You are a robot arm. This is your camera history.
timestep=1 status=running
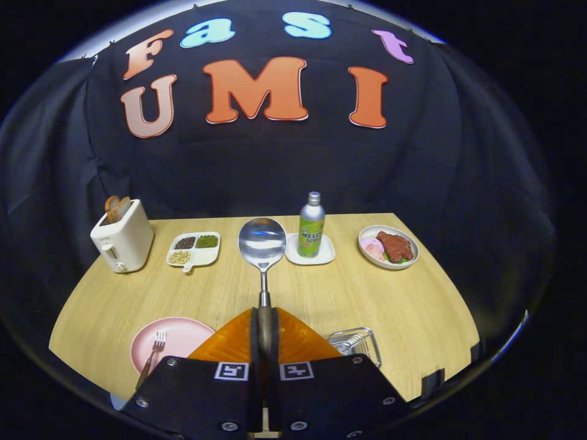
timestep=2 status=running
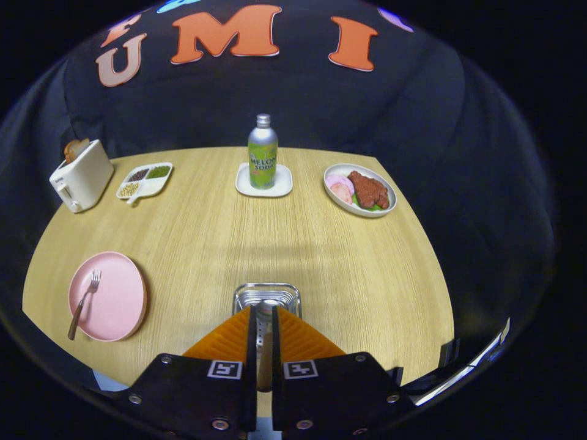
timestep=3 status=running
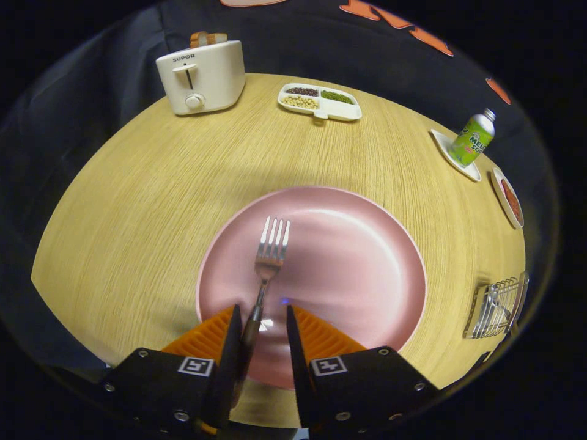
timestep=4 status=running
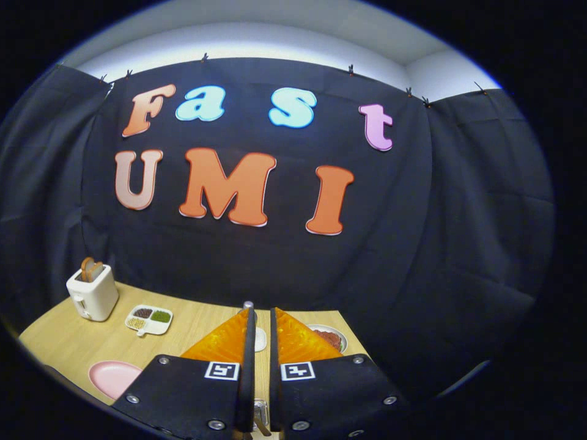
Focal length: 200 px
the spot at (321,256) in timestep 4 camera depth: 81 centimetres
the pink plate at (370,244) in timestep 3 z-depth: 19 centimetres
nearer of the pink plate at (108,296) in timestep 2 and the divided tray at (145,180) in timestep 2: the pink plate
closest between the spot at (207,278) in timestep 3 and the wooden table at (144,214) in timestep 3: the spot at (207,278) in timestep 3
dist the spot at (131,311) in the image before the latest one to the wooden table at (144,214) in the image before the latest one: 13 centimetres
